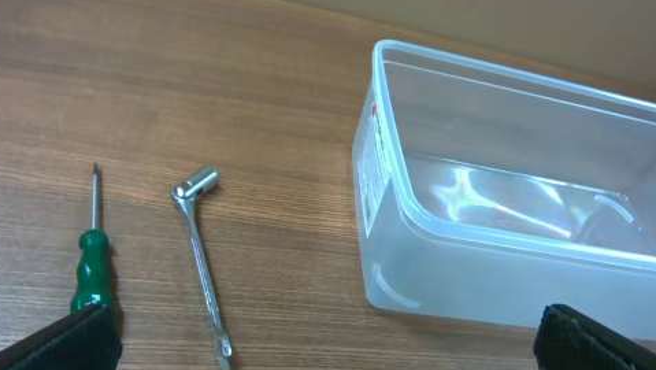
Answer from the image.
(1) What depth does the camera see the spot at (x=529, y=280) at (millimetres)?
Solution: about 248 millimeters
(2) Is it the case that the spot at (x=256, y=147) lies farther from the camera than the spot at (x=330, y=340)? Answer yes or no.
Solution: yes
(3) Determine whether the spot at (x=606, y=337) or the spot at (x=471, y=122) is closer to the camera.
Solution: the spot at (x=606, y=337)
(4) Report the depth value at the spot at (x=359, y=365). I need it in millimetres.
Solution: about 255 millimeters
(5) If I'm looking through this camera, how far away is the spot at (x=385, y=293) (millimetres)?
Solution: about 275 millimeters
